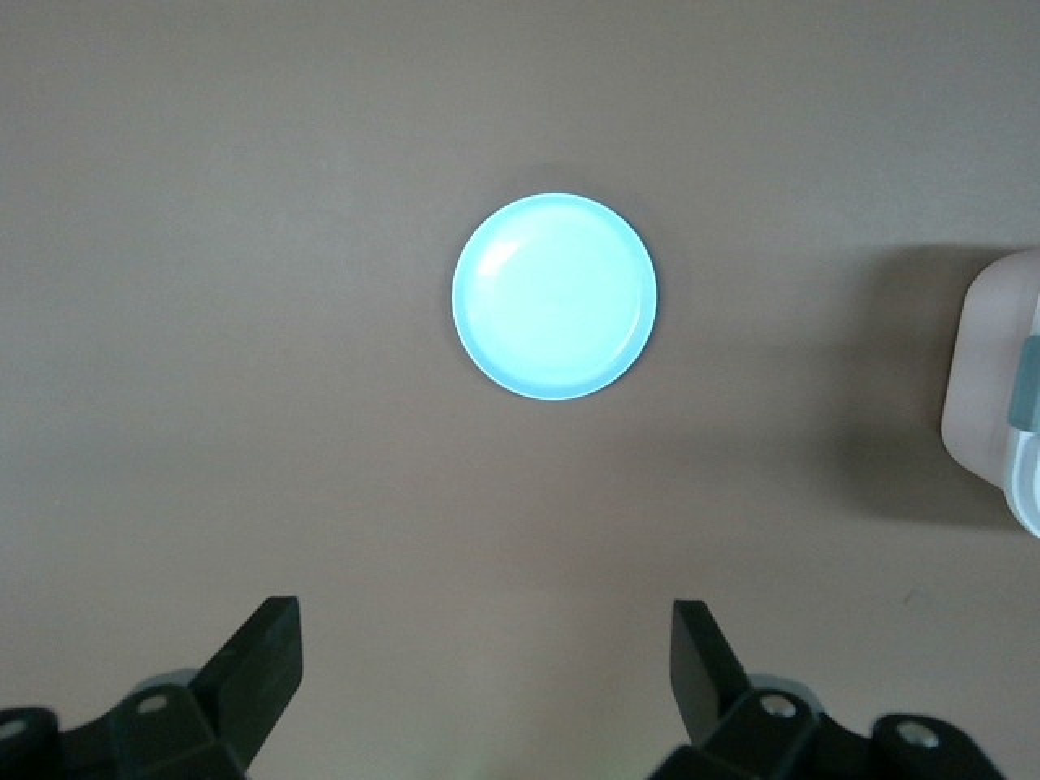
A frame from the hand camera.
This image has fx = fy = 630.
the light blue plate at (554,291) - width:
183 mm
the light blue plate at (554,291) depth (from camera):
574 mm
